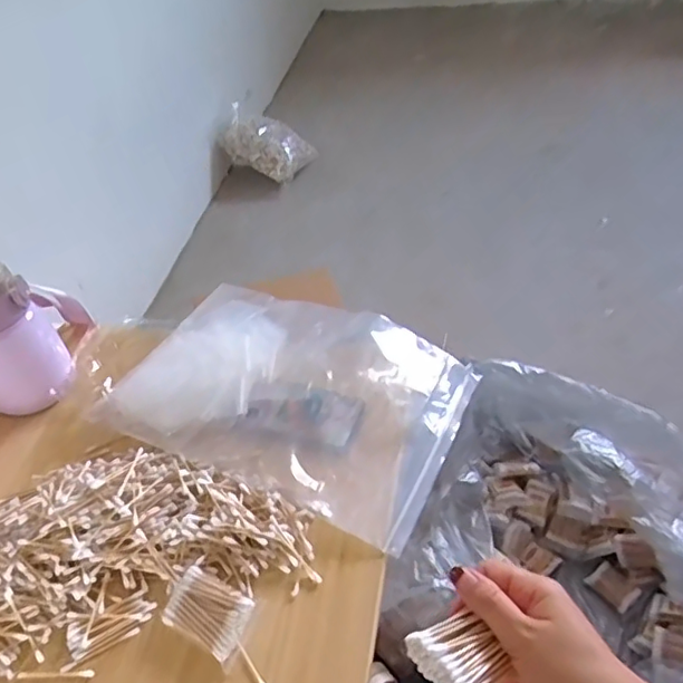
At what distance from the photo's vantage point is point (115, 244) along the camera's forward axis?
201.2 cm

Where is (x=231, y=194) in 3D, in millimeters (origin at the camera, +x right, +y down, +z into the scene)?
(-374, -499, 2185)

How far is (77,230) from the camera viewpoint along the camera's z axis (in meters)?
1.965

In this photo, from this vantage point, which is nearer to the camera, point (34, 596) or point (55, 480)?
point (34, 596)

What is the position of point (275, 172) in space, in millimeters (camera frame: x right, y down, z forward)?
(-221, -563, 2138)

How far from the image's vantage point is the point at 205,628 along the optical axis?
564mm

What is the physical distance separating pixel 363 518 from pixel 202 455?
0.645 feet

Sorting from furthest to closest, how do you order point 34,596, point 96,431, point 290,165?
point 290,165, point 96,431, point 34,596

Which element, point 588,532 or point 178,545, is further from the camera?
point 588,532

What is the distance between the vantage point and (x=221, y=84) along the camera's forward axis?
2116 mm

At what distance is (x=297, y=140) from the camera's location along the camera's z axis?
2224 mm

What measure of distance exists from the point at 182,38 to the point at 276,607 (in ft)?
6.202

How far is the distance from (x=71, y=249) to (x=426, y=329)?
127.5 centimetres

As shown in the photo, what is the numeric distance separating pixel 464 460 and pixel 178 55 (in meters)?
1.585

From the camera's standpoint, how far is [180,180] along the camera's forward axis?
82.76 inches

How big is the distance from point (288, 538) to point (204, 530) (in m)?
0.081

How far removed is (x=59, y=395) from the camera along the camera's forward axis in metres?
0.786

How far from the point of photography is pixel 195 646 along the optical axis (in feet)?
1.835

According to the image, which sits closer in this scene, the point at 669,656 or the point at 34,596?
the point at 34,596

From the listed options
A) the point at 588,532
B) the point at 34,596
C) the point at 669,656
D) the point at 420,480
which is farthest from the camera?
the point at 588,532

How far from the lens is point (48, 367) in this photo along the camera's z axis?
782 mm

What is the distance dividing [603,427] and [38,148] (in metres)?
1.686

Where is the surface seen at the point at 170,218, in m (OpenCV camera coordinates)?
(-0.555, -0.400, 2.082)
